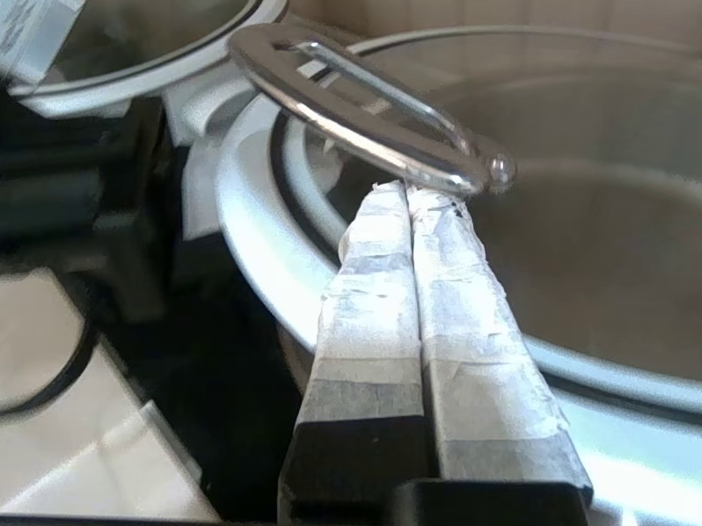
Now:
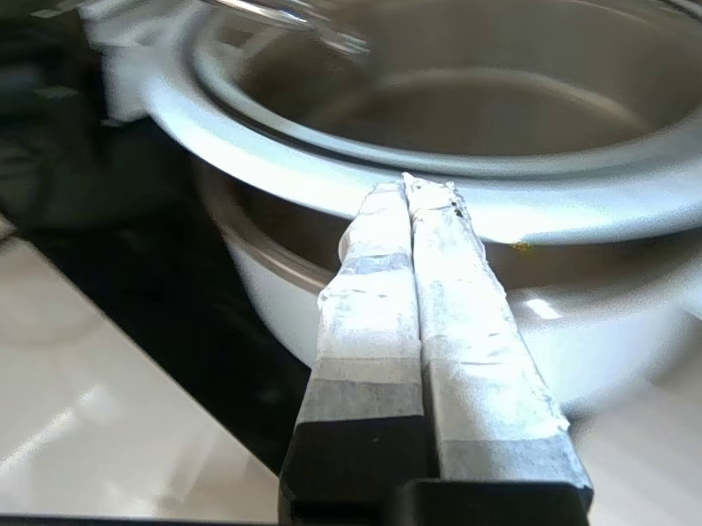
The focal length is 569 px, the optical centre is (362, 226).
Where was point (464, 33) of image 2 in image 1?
[596, 126]
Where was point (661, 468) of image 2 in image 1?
out of view
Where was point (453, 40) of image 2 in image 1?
[581, 132]
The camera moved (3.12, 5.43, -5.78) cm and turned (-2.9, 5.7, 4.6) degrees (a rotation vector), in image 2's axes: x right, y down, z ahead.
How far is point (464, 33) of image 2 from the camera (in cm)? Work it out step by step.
Match in image 1: (596, 126)
Lens distortion: small
Without the rotation = (596, 126) rotated by (2.9, -5.7, -4.6) degrees = (525, 84)
Parallax in x = 525 − 464 = 61 px
Pixels from centre = 525 − 362 = 163 px
Depth = (focal length × move right − pixels from centre × move ahead) ÷ parallax = (569 × 3.12 − 163 × (-5.78)) ÷ 61 = (1775.28 − (-942.14)) ÷ 61 = 2717.42 ÷ 61 = 44.5 cm
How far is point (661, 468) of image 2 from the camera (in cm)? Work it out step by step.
Match in image 1: out of view, so can't triangulate
Depth ≈ 29.2 cm
